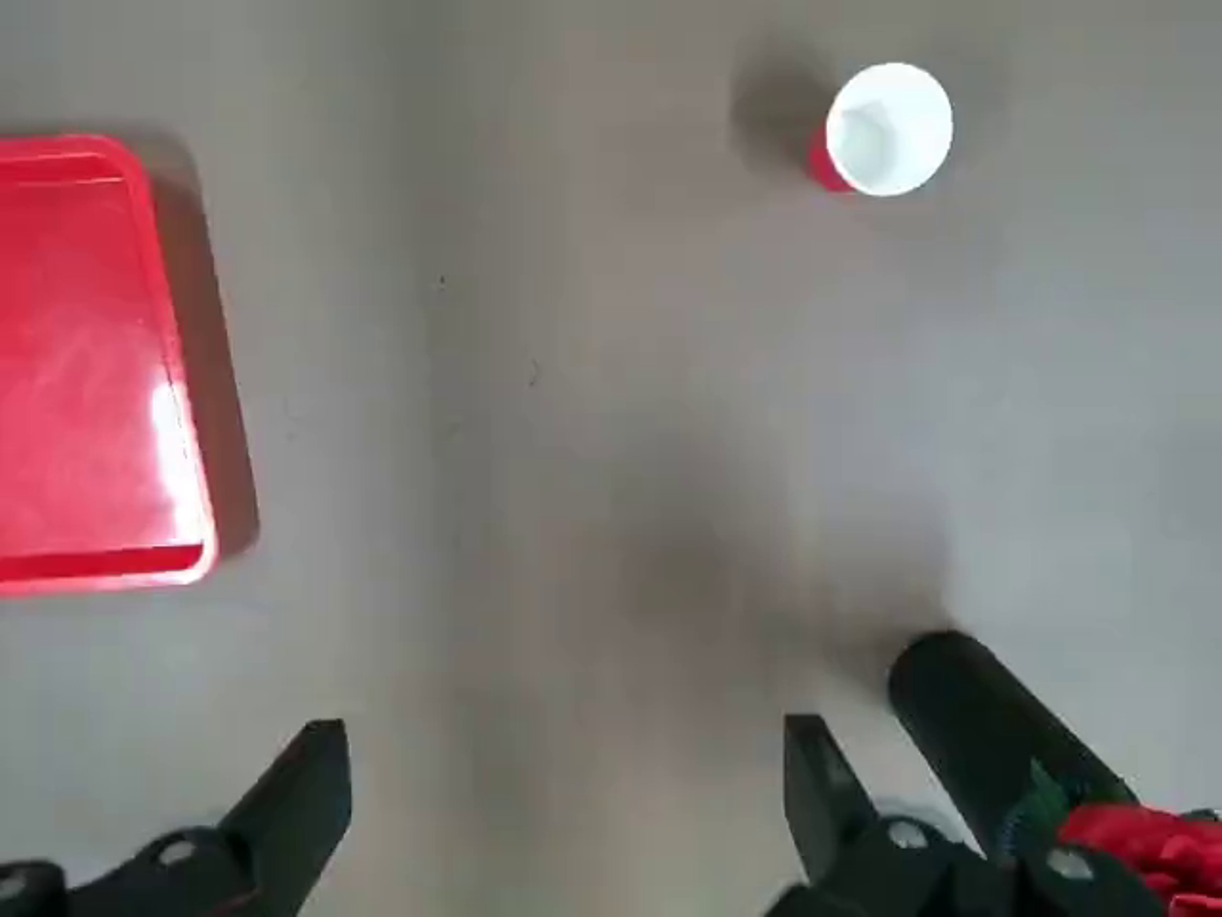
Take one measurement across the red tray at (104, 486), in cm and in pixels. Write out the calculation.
True size ≈ 33.8 cm
Edges: (108, 140), (108, 587)
Apparent size = 587 − 140 = 447 px
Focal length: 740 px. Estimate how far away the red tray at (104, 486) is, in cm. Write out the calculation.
Depth = focal length × true size ÷ apparent size = 740 × 33.8 ÷ 447 = 56.0 cm
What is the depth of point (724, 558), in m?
0.602
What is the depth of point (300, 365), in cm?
57.1
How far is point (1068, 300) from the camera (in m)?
0.552
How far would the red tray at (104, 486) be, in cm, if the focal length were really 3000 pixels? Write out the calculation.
Depth = focal length × true size ÷ apparent size = 3000 × 33.8 ÷ 447 = 226.8 cm
